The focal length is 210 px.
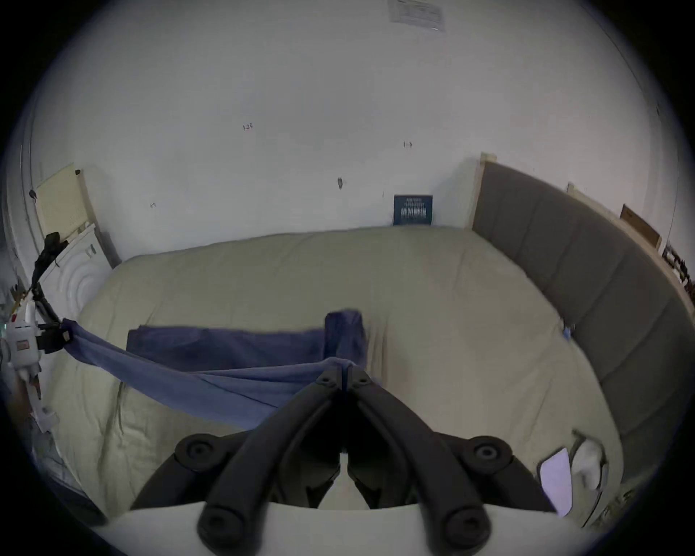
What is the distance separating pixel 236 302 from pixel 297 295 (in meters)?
0.170

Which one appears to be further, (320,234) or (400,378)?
(320,234)

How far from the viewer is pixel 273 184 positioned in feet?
2.428

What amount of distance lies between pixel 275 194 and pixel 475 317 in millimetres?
812

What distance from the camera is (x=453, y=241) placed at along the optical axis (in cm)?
68.3

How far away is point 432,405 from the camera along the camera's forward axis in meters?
0.277

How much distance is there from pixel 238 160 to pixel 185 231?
464mm

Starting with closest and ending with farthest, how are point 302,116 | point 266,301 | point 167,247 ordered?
point 266,301
point 302,116
point 167,247

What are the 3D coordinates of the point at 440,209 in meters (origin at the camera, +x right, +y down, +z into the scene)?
(0.421, -0.313, 0.839)

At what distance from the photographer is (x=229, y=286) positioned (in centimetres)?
55.5

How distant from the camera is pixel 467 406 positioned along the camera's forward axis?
0.859 feet

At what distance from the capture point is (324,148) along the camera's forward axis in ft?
2.206

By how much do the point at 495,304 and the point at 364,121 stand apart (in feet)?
2.414

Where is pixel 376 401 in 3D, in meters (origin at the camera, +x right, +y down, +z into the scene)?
(0.012, 0.050, 0.074)

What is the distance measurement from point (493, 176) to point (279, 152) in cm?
82.2

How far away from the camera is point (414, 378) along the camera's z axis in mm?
319

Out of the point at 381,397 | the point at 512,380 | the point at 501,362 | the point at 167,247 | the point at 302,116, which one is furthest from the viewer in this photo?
the point at 167,247

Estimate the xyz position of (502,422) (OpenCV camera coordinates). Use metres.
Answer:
(0.259, 0.242, 0.222)

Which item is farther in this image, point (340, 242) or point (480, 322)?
point (340, 242)

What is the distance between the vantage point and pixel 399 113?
1.946ft

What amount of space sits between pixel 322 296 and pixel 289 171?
0.537 m

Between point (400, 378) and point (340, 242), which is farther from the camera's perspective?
point (340, 242)

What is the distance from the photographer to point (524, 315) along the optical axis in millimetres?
369
